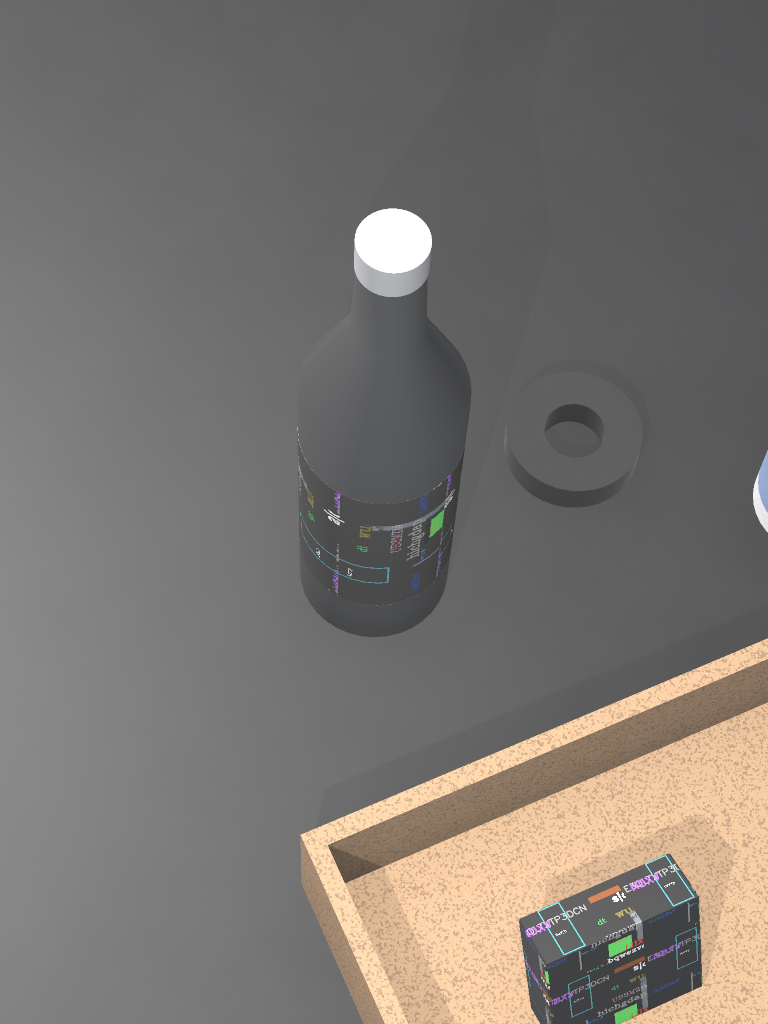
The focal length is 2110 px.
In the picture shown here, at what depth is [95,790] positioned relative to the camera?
3.372 ft

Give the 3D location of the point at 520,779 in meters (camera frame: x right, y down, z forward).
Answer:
(0.064, 0.125, 0.984)

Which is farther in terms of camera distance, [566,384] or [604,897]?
[566,384]

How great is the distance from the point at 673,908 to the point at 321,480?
24.5cm

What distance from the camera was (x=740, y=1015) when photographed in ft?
3.232

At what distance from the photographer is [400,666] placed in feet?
3.483

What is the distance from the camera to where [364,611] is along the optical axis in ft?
3.413

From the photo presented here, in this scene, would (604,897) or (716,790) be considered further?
(716,790)

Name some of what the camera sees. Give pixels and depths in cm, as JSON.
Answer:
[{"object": "box", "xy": [614, 947], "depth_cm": 93.1}]

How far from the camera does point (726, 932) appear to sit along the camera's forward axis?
1.002 m

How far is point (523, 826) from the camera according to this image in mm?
1023

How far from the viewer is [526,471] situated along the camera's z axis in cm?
109.2

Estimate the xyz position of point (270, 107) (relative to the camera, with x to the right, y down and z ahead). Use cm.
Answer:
(-6.5, -23.3, 121.4)

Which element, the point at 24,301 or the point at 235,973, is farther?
the point at 24,301

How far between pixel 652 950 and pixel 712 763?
0.127 metres

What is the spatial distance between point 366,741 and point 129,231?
1.074 ft

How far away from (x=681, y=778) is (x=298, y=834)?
19.0cm

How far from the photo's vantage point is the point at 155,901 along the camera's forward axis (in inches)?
39.53
